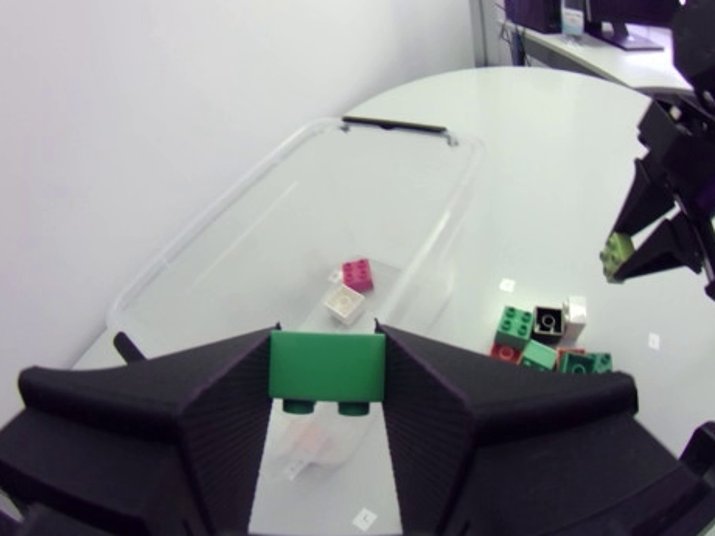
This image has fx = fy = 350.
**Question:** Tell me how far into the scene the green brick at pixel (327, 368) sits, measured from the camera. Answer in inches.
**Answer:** Close to 3.6 in.

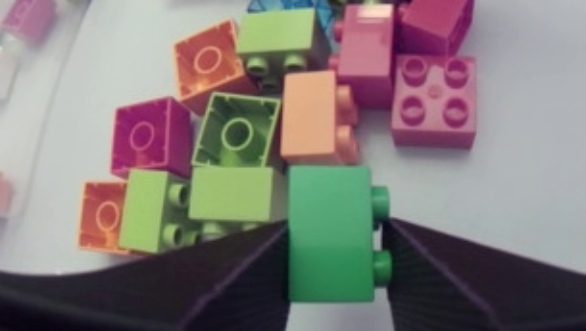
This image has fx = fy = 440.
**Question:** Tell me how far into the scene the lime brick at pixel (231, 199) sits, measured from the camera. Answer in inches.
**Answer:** Close to 6.0 in.

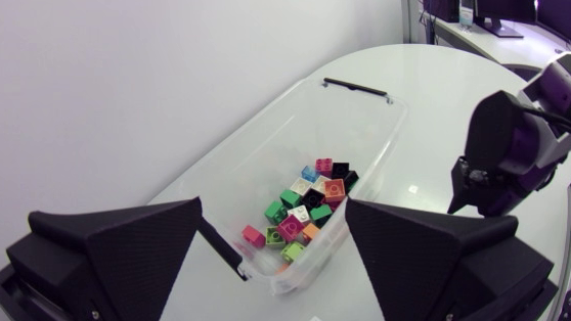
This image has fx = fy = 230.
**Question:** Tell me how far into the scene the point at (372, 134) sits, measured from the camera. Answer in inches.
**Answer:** Close to 13.8 in.

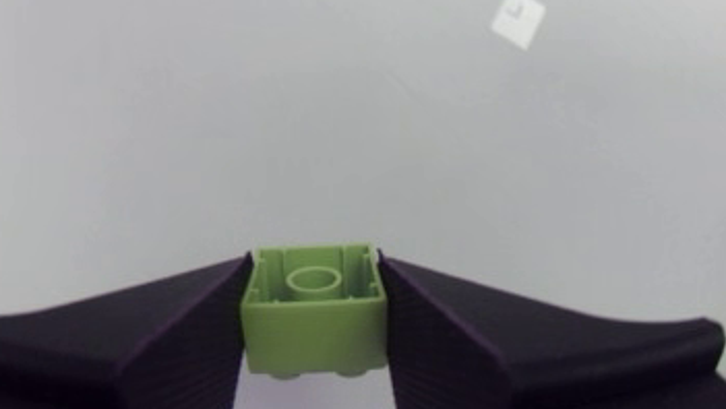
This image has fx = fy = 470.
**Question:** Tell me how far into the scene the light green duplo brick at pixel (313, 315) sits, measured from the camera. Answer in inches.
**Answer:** Close to 3.7 in.

